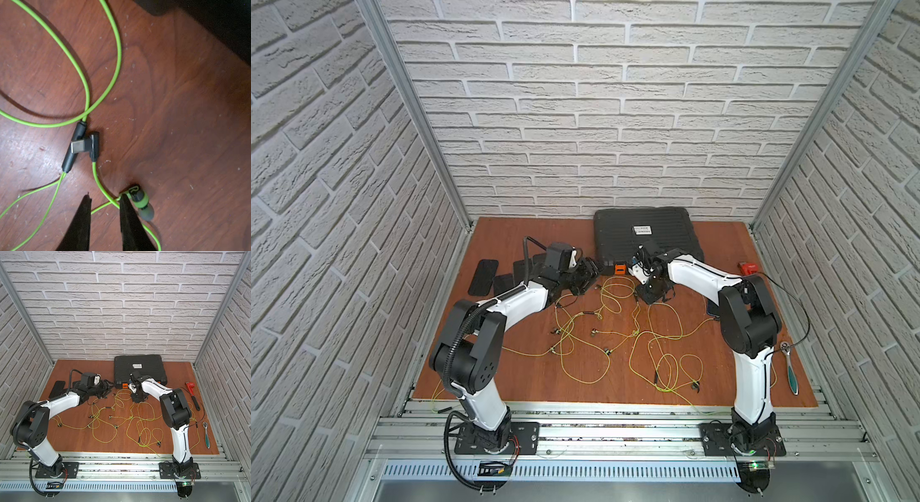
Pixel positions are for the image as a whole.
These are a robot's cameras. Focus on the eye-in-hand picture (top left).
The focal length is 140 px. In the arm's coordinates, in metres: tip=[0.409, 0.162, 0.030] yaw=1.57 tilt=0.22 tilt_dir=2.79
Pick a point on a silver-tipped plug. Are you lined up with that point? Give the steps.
Silver-tipped plug: pixel (84, 147)
Going straight down, the gripper lands at: (105, 186)
Offset right in the picture ~ -0.015 m
Offset up in the picture ~ 0.035 m
Picture right, in the arm's axes = (cos(yaw), sin(yaw)) = (cos(1.57), sin(1.57)) = (0.001, 1.000)
Picture up, in the arm's axes = (-sin(yaw), cos(yaw)) = (-1.000, 0.001)
Move = offset right * picture right + offset up * picture up = -0.015 * (0.001, 1.000) + 0.035 * (-1.000, 0.001) = (-0.035, -0.015) m
Target = tip + move = (0.409, 0.162) + (-0.035, -0.015) = (0.374, 0.147) m
Distance to move = sqrt((-0.035)**2 + (-0.015)**2) = 0.038 m
Lined up (within 0.02 m)? 0.038 >= 0.02, so no
